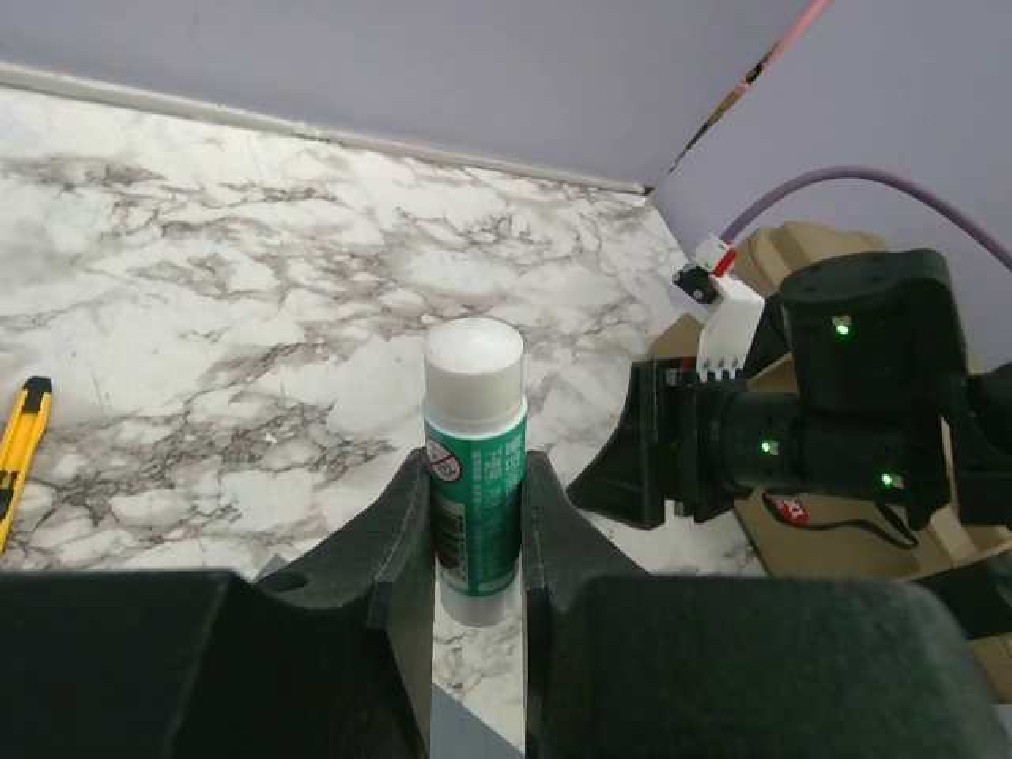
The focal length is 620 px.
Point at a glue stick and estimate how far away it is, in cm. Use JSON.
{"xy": [476, 404], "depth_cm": 10.6}
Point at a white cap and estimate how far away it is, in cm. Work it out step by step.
Pixel: (472, 354)
Endpoints: (473, 318), (473, 434)
Size in the image = 434 − 318 = 116 px
Actual size ≈ 2.0 cm
Distance from the camera = focal length × actual size / size in the image = 620 × 2.0 / 116 = 10.7 cm
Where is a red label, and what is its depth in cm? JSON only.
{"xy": [788, 506], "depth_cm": 59.1}
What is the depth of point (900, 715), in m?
0.030
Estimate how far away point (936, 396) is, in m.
0.280
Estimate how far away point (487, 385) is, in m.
0.104
